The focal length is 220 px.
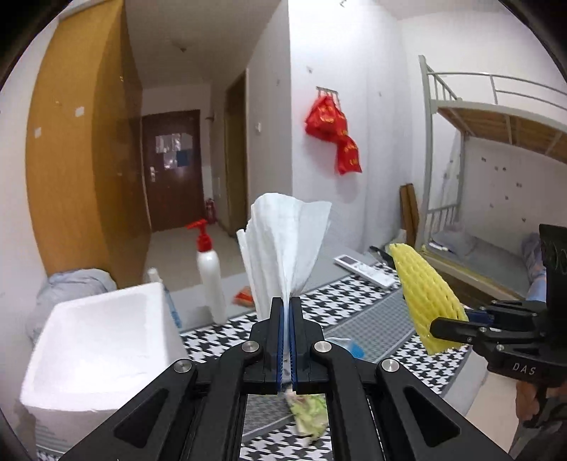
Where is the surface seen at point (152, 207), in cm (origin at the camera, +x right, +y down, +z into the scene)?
(-228.5, -66.4, 322.0)

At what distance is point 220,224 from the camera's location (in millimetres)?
3524

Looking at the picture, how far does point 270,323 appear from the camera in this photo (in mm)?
95

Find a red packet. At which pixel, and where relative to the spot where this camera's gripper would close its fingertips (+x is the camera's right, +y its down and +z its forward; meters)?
(245, 296), offset (-0.086, 0.073, 0.324)

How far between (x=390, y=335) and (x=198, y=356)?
34.7 centimetres

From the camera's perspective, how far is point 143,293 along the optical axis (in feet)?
0.71

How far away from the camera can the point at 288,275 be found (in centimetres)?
12.3

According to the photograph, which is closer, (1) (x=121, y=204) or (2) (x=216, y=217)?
(1) (x=121, y=204)

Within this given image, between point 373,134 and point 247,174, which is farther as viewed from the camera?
point 247,174

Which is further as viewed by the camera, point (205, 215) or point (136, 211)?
point (205, 215)

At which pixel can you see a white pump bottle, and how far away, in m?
(211, 280), 0.360 m

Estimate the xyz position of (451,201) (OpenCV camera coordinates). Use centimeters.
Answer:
(173.2, -46.8, 175.3)

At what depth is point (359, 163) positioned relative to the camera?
1.55m

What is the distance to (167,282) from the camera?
190.5 cm

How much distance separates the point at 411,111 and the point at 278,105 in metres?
1.63

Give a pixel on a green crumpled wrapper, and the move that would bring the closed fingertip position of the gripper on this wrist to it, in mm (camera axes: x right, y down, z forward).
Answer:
(308,411), offset (29, 165, 77)

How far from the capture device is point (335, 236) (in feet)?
5.83

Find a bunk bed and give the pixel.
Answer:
(487, 122)

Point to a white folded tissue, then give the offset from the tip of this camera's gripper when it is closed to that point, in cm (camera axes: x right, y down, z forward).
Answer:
(286, 245), offset (0.1, -3.6, 0.5)

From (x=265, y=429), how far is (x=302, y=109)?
157.6 centimetres

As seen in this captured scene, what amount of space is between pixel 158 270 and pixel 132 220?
63.9cm

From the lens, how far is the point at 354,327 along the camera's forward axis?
384mm

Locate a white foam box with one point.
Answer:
[96,348]
